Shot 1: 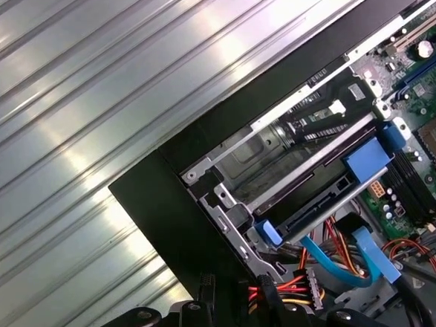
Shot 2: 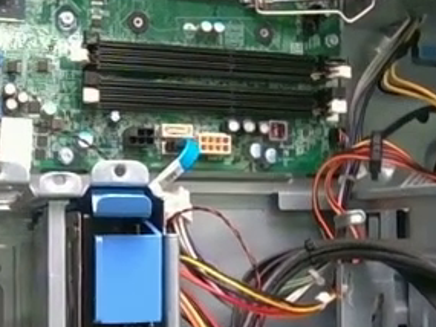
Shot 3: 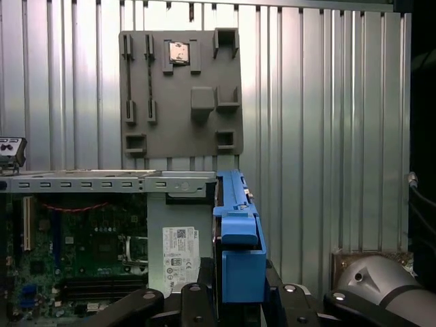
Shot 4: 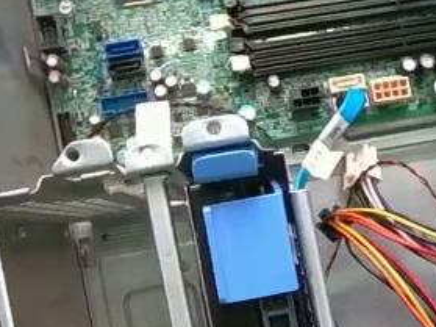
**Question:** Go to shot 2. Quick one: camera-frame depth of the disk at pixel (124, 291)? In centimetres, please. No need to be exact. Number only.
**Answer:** 18

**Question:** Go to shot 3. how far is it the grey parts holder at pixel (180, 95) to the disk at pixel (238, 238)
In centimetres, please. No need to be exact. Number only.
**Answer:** 38

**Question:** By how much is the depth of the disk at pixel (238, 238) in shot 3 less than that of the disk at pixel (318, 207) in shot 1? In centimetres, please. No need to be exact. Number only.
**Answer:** 8

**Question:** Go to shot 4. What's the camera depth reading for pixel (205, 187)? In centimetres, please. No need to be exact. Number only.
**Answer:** 17

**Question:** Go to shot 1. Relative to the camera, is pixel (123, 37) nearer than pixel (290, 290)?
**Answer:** nope

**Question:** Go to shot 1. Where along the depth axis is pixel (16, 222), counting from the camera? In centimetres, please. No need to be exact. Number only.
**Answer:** 32

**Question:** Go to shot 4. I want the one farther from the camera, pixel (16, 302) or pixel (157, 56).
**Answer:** pixel (157, 56)

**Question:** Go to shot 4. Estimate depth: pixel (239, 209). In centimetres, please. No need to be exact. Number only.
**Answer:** 16

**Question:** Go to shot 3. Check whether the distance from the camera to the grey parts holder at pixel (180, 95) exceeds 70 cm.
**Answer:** nope

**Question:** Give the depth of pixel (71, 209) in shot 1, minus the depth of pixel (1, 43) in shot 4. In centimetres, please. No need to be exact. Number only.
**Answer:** 6

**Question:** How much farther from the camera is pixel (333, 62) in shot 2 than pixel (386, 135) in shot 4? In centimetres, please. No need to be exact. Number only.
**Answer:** 5

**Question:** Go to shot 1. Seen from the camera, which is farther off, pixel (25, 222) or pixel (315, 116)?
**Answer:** pixel (25, 222)

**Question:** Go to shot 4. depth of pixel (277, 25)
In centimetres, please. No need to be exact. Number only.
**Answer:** 31

